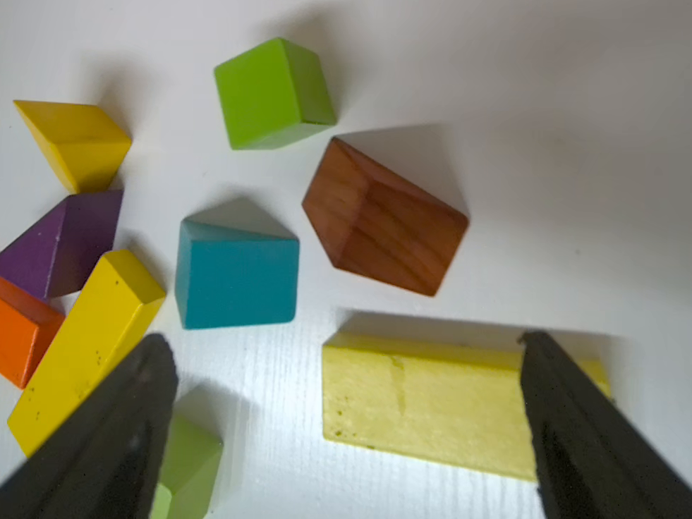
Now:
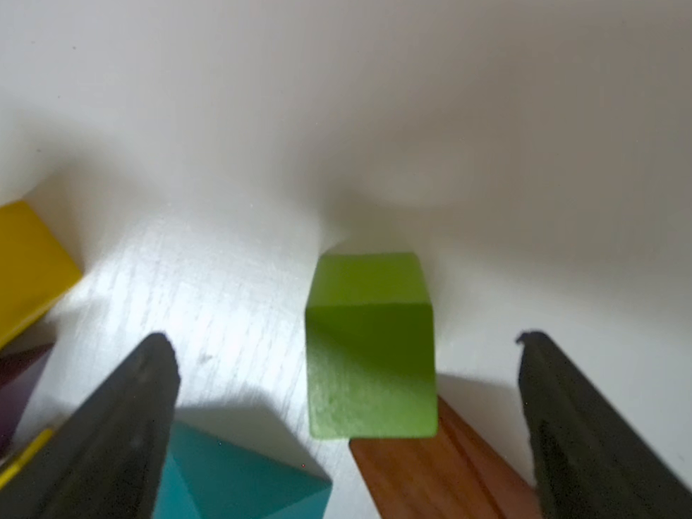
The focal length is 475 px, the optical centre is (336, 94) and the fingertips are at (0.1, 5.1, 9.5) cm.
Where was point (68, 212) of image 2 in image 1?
[122, 107]
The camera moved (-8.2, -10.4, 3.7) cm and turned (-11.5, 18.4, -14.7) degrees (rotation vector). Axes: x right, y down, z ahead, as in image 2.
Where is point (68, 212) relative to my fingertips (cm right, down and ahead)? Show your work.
Match in image 1: (122, 107)
Lens distortion: small
Without the rotation = (122, 107) rotated by (11.5, -18.4, 14.7) degrees = (-92, -92)
Disparity in y = -92 - 212 = -304 px
Pixels from centre = -92 - 94 = -186 px
Depth = (focal length · move down - pixels from centre · move ahead) / disparity = (475 · (-10.4) - (-186) · 3.7) / (-304) = (-4940 - (-688.2)) / (-304) = -4251.8 / (-304) = 14.0 cm
Right of the camera ≈ -7.9 cm
Down from the camera ≈ 3.3 cm
From the fingertips = (right, down, depth) - fingertips = (-7.9, 3.3, 14.0) - (0.1, 5.1, 9.5) = (-8.0, -1.8, 4.5) cm
Is that point where the fingertips would close? no
